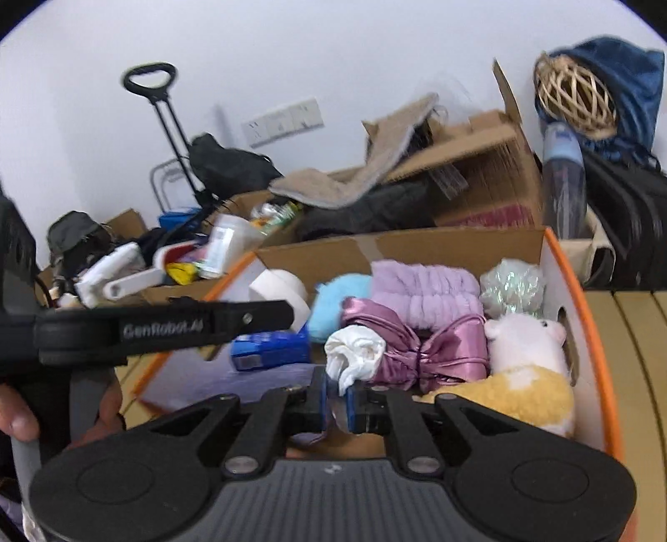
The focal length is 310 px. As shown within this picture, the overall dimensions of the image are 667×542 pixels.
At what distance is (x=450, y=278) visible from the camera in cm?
25.0

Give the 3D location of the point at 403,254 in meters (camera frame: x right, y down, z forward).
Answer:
(0.069, -0.047, 0.301)

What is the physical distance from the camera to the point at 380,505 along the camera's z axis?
0.045 meters

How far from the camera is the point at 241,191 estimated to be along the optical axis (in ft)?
2.267

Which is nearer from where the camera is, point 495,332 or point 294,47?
point 495,332

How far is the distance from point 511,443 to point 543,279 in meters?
0.209

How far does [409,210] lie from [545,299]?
17.2cm

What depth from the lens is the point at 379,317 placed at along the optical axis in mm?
204

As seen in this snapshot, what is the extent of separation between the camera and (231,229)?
1.147 ft

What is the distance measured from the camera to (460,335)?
19.6 cm

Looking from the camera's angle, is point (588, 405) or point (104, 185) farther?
point (104, 185)

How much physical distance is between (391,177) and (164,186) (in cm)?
105.2

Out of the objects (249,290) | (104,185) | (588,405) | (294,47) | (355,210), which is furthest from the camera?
(104,185)

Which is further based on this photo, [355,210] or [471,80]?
[471,80]

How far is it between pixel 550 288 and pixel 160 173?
4.155ft

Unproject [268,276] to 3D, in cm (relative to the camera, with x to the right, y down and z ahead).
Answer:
(-7.0, -2.6, 32.1)

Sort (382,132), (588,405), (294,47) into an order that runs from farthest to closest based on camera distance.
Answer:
(294,47) → (382,132) → (588,405)

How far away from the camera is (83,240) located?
3.492 feet

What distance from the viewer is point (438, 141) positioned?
536mm

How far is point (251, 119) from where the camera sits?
2.616 feet

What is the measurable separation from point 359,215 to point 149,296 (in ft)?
1.103

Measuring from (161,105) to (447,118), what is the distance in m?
0.730

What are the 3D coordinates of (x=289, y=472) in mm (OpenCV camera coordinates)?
(-9, 34, 54)
